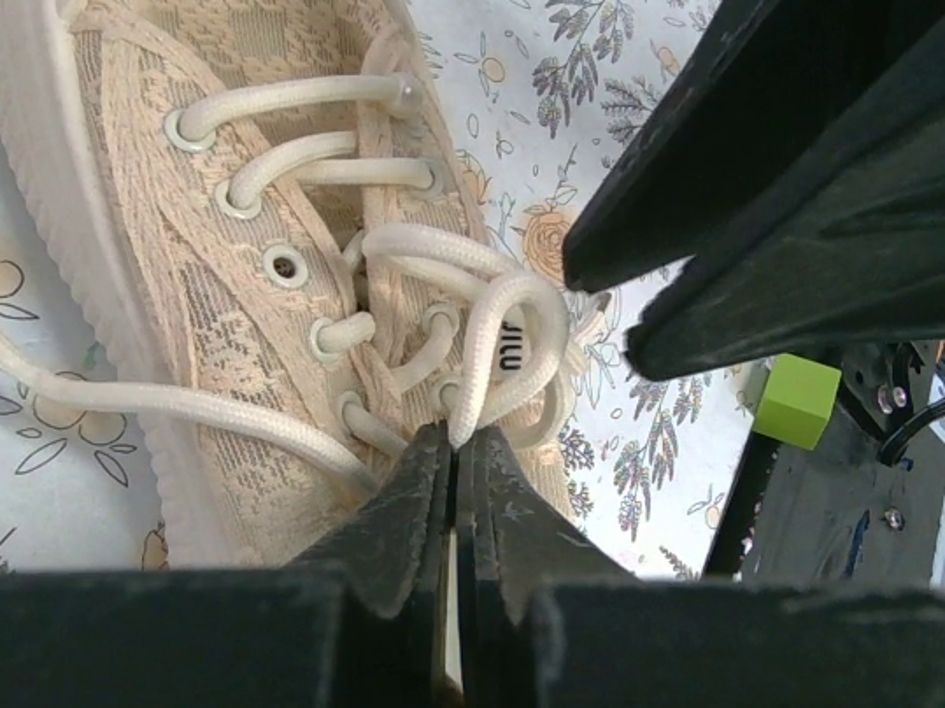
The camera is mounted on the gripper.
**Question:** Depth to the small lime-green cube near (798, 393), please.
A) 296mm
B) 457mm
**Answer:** A

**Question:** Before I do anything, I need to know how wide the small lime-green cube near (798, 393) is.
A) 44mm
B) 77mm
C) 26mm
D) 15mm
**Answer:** C

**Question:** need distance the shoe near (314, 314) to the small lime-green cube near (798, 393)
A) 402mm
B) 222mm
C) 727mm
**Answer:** B

